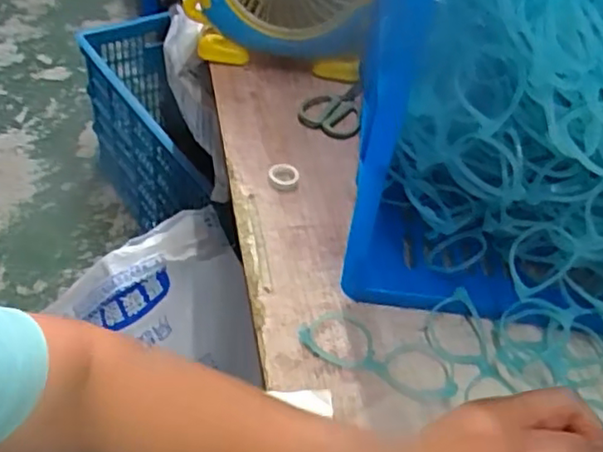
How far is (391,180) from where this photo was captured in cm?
66.2

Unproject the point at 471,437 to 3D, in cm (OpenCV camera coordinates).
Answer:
(8.6, 10.7, 32.2)

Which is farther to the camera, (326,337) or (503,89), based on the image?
(326,337)

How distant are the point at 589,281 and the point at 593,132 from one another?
24.7 cm

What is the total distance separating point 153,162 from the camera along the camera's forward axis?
4.682 feet

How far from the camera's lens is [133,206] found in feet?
5.444

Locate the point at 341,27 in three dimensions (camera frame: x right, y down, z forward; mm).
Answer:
(50, -250, 800)

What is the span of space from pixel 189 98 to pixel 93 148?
3.226 ft

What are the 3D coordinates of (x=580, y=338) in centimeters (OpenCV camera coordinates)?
(26.8, 10.9, 61.8)

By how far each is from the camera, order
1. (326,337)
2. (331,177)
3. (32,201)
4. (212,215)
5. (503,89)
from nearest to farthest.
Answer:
(503,89) < (326,337) < (331,177) < (212,215) < (32,201)

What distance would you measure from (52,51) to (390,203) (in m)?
1.843

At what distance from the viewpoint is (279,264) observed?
63.4cm

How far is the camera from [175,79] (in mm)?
1004

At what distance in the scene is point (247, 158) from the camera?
2.433 feet

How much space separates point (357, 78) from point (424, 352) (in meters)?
0.448

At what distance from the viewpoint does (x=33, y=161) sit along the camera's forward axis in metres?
1.766

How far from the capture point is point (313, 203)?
714 mm

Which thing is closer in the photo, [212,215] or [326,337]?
[326,337]

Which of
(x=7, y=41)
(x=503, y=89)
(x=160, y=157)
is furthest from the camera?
(x=7, y=41)

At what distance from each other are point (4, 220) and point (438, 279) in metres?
1.368

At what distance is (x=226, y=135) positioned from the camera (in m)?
0.780

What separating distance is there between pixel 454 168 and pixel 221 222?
26.26 inches

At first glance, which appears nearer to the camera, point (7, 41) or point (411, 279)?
point (411, 279)
